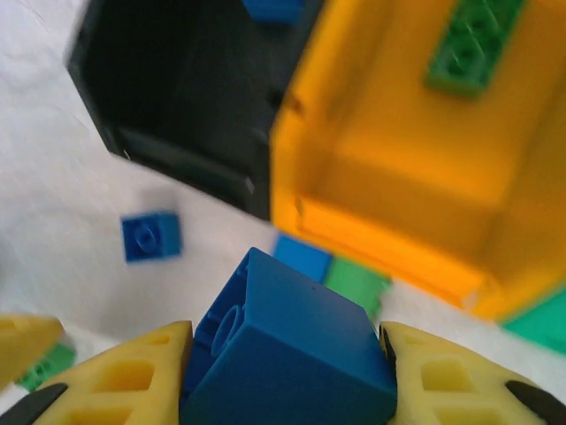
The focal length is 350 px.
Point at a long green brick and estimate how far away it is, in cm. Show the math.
Location: (469, 44)
Opposite edges: (446, 29), (501, 54)
Span in the image = sqrt((501 - 446)^2 + (54 - 29)^2) = 60 px
Real span: about 3.0 cm
Depth = focal length * real span / span in the image = 350 * 3.0 / 60 = 17.5 cm
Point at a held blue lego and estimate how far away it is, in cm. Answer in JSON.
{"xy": [292, 336], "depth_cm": 6.8}
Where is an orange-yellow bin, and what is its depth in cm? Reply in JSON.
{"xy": [398, 204], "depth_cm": 20.3}
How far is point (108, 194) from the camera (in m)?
0.26
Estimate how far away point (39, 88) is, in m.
0.28
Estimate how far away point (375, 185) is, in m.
0.21
